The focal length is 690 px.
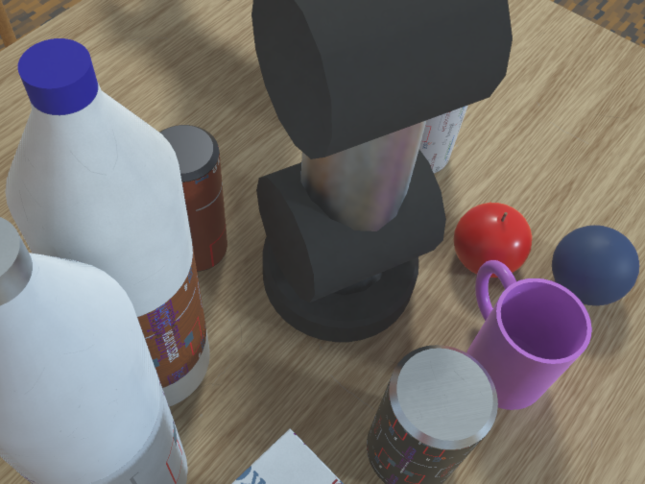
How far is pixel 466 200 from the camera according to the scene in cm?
65.4

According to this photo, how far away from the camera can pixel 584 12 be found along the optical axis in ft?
6.74

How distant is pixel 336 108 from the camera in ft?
1.11

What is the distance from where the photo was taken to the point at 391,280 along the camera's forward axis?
56.1 centimetres

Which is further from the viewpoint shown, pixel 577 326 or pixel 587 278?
pixel 587 278

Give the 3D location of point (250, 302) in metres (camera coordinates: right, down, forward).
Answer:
(-0.061, 0.051, 0.581)

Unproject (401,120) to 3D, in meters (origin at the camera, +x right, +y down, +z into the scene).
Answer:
(0.042, -0.065, 0.372)

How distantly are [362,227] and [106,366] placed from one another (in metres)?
0.23

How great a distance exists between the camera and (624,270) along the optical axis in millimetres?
553

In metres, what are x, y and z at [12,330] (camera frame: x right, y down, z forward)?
(-0.115, 0.033, 0.254)

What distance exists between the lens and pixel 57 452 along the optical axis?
298mm

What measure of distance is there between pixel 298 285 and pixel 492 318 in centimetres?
14.2

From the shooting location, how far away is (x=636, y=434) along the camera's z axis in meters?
0.54

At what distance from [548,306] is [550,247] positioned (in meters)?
0.12

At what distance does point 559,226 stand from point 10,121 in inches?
21.00

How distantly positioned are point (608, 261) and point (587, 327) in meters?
0.09

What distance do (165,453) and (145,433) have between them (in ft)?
0.20

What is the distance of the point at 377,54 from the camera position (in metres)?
0.34

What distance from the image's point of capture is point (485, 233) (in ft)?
1.86
